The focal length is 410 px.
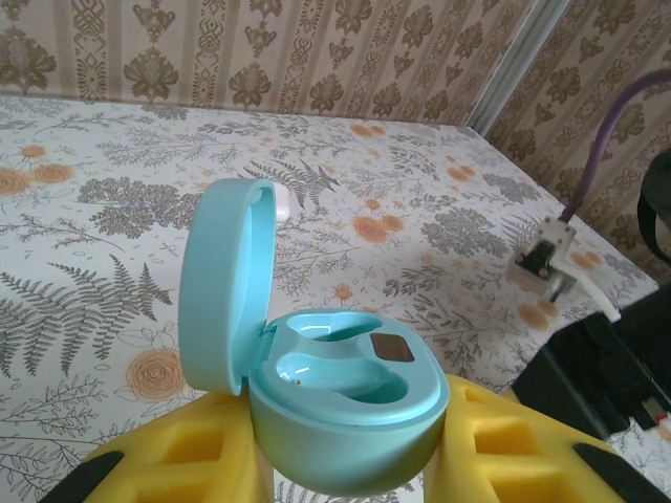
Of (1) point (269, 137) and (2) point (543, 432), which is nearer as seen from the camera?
(2) point (543, 432)

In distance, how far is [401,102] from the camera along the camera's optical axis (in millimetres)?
808

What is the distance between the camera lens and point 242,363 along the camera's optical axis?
0.079 m

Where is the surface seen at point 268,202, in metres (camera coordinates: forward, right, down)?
(0.097, -0.017, -0.012)

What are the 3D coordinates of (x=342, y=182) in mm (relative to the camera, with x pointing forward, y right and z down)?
(555, 4, -94)

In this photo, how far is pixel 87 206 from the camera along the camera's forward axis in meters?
0.373

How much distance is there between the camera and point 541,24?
80.8cm

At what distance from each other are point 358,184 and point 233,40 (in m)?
0.268

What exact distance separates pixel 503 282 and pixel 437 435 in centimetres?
48.5

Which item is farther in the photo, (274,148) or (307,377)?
(274,148)

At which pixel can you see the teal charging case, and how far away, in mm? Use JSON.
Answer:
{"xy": [346, 420], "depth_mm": 64}

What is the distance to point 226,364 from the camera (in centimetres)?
6.2

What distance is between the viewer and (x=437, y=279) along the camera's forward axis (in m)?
0.473

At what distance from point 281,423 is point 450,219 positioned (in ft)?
1.797

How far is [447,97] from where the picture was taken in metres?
0.868

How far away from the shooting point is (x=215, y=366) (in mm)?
63

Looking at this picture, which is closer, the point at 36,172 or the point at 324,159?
the point at 36,172

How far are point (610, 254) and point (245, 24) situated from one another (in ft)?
2.235
